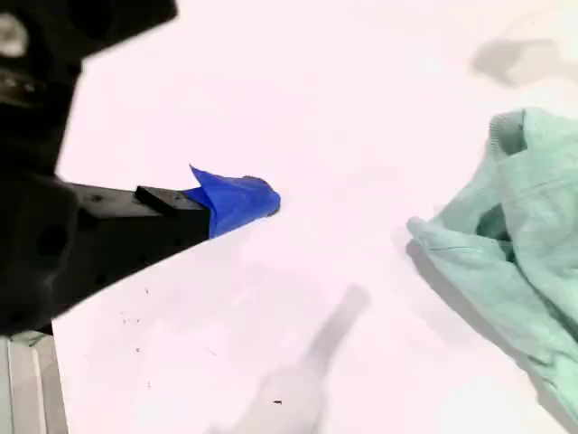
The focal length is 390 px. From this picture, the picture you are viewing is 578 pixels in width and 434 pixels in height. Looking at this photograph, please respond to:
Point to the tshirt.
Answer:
(524,227)

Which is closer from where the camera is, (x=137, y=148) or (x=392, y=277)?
(x=392, y=277)

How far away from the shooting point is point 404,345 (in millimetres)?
170

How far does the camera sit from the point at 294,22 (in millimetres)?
305

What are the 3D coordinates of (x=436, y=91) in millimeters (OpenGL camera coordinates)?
(70, 71, -216)

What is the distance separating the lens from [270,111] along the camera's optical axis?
0.280 m

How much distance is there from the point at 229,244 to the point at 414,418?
146mm

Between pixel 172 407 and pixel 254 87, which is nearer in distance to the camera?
pixel 172 407

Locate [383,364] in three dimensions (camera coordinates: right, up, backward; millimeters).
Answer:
(32, -75, -171)

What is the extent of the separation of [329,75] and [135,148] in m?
0.198

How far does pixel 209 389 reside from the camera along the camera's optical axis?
20.9 centimetres

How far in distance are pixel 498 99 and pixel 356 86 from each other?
3.36 inches

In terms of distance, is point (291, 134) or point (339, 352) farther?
point (291, 134)

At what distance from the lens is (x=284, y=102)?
0.276 m

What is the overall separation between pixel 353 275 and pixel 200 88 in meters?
0.242

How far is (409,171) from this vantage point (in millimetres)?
205

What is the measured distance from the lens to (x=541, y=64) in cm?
19.2

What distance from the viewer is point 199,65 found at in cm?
35.6
